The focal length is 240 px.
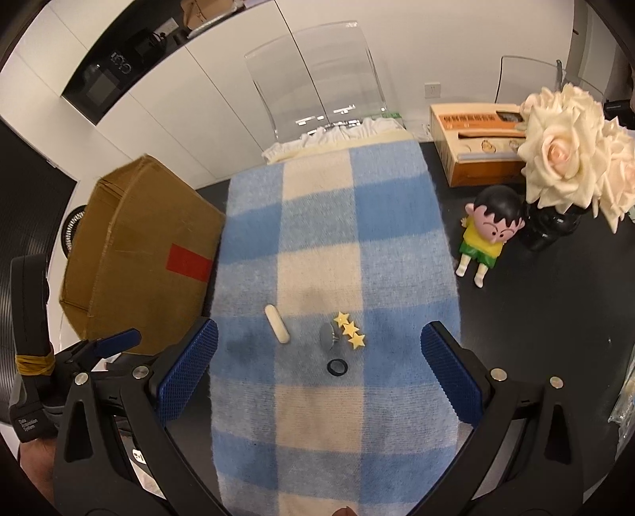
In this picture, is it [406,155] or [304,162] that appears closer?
[406,155]

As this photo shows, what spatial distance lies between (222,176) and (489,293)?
1.621 metres

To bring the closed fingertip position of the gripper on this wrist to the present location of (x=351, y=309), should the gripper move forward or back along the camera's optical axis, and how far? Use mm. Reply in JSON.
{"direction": "forward", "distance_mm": 197}

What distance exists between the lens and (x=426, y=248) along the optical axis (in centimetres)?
32.1

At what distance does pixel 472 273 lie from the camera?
0.290 metres

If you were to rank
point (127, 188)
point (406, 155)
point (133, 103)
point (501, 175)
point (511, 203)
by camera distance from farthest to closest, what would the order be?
point (133, 103) > point (406, 155) > point (501, 175) > point (127, 188) > point (511, 203)

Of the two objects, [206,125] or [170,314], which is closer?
[170,314]

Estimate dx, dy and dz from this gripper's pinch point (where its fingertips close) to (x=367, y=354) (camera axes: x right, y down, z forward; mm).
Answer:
(64, 98, 168)

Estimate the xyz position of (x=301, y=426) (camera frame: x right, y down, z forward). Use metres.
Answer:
(-0.025, 0.248, 0.283)

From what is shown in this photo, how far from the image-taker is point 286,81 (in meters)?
0.873

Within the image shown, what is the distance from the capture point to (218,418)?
0.319 metres

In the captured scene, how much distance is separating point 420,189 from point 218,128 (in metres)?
1.189

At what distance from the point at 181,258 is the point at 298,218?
0.207 m

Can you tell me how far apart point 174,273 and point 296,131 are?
0.779 meters

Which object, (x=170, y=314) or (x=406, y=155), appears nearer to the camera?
(x=170, y=314)

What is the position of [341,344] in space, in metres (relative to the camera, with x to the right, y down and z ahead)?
(0.031, 0.126, 0.313)

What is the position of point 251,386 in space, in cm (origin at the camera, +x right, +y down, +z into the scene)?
(-10.4, 20.8, 32.6)

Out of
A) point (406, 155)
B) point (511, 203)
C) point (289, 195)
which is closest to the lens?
point (511, 203)

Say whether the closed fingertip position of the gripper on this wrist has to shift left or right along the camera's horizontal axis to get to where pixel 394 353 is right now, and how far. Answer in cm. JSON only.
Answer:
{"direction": "right", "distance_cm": 9.7}

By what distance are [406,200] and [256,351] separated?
327 mm

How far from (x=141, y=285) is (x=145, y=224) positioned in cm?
8.8

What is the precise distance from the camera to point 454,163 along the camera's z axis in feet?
0.963

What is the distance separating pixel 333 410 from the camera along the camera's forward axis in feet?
0.922

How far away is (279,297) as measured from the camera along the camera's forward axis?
1.197ft

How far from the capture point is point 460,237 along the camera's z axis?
31.3 cm

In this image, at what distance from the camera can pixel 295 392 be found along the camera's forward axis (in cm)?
30.5

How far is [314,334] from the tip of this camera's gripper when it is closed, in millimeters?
215
